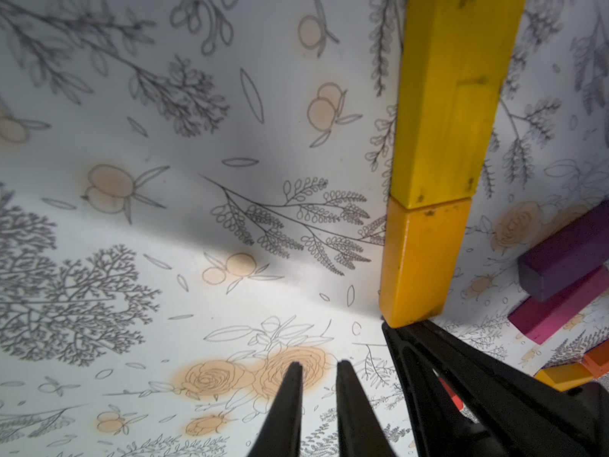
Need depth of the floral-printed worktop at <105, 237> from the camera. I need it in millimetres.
Maybe 86 mm.

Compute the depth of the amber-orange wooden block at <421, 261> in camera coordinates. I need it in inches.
Depth: 4.2 in.

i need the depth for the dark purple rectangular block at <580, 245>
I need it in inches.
I'd estimate 5.1 in.

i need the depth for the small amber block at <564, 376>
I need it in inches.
About 9.2 in.

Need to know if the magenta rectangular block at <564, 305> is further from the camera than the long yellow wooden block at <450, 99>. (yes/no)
Yes

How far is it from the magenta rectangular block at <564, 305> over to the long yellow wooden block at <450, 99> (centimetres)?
I get 16.5 cm.

